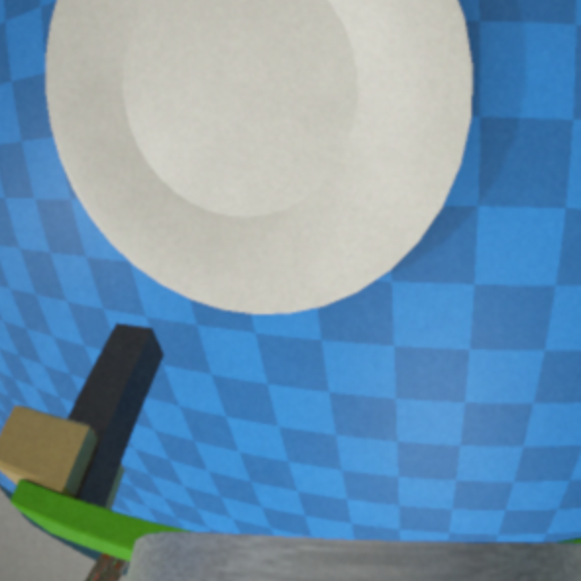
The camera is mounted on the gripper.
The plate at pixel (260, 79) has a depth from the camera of 17.7 cm.
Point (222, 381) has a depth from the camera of 28.9 cm.
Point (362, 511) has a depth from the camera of 32.5 cm.
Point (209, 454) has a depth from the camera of 34.5 cm.
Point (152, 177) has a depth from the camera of 22.1 cm.
